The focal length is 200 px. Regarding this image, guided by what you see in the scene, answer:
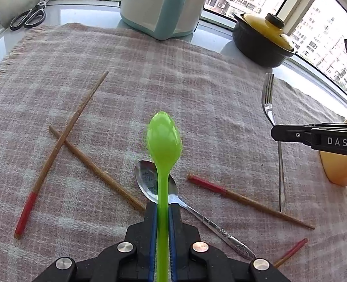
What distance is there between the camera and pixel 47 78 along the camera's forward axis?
0.222 m

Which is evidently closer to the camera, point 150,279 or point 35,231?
point 150,279

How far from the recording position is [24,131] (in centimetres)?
17.6

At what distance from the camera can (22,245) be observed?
0.388ft

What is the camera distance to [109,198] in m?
0.171

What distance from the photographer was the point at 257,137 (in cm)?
27.7

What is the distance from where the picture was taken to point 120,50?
29.1cm

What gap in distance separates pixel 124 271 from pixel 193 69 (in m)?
0.309

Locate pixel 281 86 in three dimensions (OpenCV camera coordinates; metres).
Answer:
(0.258, -0.135, 0.406)

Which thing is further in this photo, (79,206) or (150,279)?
(79,206)

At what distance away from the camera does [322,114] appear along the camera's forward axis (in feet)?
1.391

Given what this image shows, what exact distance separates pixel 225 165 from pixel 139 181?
0.355 feet

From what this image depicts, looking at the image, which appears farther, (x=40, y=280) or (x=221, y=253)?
(x=221, y=253)

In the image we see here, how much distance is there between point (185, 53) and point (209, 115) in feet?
0.477

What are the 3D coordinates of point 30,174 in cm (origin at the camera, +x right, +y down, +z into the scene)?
(-14.1, 3.0, 15.6)

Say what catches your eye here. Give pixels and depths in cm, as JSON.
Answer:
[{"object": "metal spoon", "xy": [152, 180], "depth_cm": 18.1}, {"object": "green plastic spoon", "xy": [163, 139], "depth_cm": 12.7}, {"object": "pink plaid cloth", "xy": [191, 91], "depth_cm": 28.1}]

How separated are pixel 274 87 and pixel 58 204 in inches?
17.26

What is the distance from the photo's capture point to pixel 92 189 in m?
0.170
